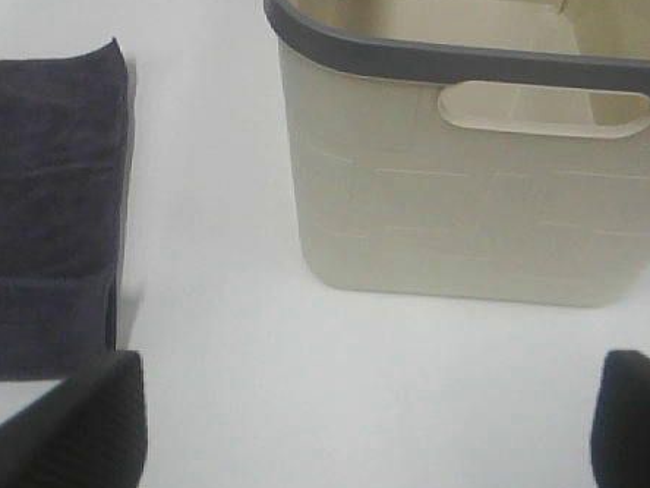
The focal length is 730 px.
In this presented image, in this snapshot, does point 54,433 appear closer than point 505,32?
Yes

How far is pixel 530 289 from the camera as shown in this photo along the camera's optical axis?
1.455ft

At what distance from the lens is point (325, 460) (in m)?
0.40

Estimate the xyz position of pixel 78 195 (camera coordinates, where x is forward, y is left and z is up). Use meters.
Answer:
(0.507, 0.166, 0.033)

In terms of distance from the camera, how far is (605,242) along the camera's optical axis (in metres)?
0.39

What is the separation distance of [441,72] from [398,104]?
0.03 metres

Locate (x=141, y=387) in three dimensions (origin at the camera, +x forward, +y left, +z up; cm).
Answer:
(12.0, 2.9, -2.3)

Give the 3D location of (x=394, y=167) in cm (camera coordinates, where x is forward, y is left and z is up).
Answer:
(35.1, -3.4, 3.7)

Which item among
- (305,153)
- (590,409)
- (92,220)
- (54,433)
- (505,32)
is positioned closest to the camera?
(54,433)

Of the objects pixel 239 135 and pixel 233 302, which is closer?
pixel 233 302

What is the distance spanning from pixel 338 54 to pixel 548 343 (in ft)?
0.80

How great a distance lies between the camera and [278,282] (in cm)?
46.9

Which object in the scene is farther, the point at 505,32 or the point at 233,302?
the point at 505,32

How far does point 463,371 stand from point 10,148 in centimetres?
35.0

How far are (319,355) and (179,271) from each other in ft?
0.35

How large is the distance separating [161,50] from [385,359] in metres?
0.33

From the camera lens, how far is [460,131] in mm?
322

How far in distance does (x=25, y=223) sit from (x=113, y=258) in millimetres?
67

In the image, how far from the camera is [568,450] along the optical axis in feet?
1.33

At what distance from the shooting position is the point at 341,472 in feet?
1.31

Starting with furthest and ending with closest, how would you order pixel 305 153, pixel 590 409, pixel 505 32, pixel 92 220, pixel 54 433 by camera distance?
pixel 505 32
pixel 92 220
pixel 590 409
pixel 305 153
pixel 54 433

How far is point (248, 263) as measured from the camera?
478 mm

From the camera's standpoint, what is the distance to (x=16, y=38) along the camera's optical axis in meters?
0.61
